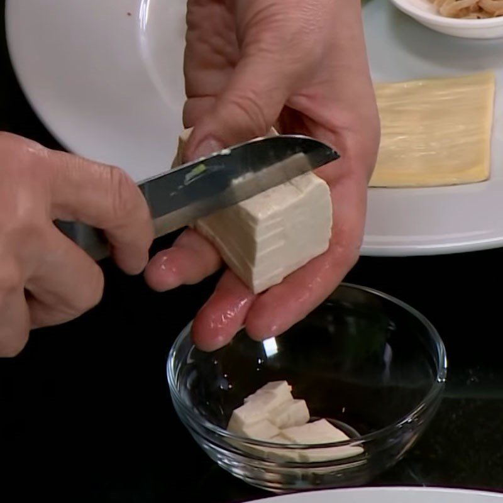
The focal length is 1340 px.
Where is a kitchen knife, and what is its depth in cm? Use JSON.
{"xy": [214, 185], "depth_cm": 65.5}
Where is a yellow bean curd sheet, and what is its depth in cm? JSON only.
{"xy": [435, 131], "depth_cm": 86.2}
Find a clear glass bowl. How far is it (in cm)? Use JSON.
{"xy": [335, 382], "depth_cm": 72.1}
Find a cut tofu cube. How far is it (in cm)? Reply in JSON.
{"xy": [271, 229], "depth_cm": 68.0}
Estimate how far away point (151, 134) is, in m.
0.872
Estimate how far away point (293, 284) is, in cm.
71.4
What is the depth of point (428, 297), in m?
0.758
